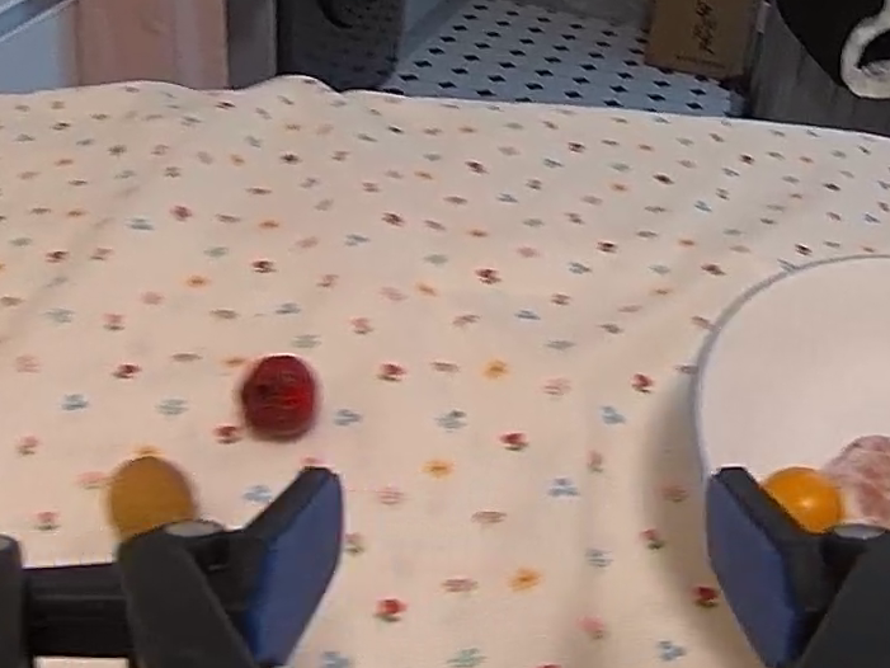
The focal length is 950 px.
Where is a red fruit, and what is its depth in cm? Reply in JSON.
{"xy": [278, 395], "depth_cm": 26.6}
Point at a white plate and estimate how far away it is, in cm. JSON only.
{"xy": [867, 329], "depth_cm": 31.4}
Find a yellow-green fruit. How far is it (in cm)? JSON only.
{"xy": [149, 494], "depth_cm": 22.5}
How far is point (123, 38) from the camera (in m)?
1.109
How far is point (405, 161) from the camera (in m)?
0.421
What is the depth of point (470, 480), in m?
0.271
